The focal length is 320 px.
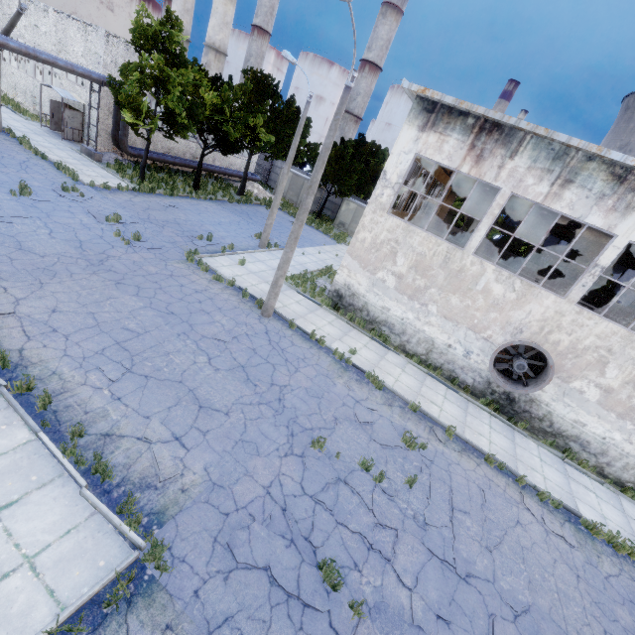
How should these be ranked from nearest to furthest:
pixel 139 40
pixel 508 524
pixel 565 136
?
pixel 508 524 → pixel 565 136 → pixel 139 40

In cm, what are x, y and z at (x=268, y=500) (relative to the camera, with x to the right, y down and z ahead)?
(-106, 395, 685)

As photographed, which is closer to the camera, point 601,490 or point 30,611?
point 30,611

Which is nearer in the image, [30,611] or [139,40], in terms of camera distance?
[30,611]

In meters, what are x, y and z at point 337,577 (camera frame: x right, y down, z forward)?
(0.37, 4.71, 5.75)

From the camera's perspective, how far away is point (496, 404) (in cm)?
1411

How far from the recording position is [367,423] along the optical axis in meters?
10.2

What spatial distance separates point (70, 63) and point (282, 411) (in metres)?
25.0

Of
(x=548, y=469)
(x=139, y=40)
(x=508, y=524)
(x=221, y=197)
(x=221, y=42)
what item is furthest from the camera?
(x=221, y=42)

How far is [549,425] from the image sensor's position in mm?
13312

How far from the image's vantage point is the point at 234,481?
692 centimetres

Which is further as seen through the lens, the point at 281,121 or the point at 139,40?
the point at 281,121

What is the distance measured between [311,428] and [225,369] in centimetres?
314

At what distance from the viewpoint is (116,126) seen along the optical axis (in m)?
23.8

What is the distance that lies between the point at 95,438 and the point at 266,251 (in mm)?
15481

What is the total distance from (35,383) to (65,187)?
1388 centimetres

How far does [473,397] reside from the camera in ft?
47.3

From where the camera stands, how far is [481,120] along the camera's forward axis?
11961 mm

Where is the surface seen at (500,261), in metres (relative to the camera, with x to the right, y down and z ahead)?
(16.26, -4.98, 28.20)

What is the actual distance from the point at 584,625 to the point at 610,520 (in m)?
5.20

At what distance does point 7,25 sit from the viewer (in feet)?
55.7

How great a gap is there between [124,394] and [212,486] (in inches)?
125

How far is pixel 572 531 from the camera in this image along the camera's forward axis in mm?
9586
